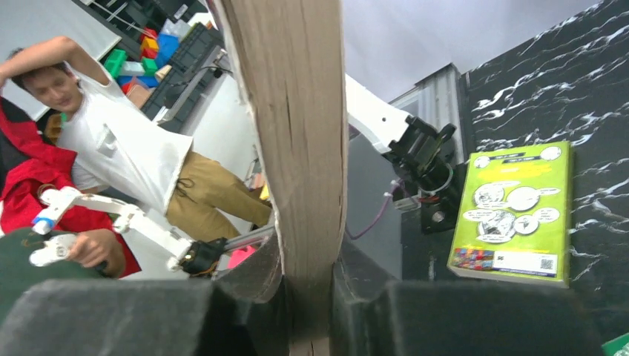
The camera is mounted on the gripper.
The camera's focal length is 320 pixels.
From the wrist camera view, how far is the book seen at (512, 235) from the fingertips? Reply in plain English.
The distance from the fingertips to the book seen at (512, 235) is 37.9 cm.
